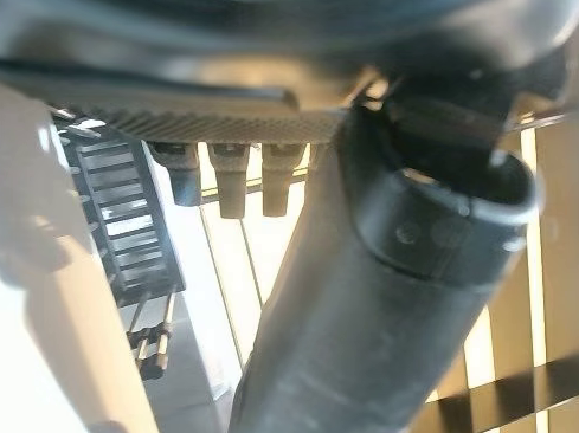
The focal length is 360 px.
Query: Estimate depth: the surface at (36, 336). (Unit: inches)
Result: 2.5
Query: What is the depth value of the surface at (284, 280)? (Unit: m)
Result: 0.067
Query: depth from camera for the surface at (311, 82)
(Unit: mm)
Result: 65
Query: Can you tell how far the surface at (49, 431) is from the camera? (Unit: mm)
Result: 60
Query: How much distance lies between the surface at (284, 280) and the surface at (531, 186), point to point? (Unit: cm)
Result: 4.4
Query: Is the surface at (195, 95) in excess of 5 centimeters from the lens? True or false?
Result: True.
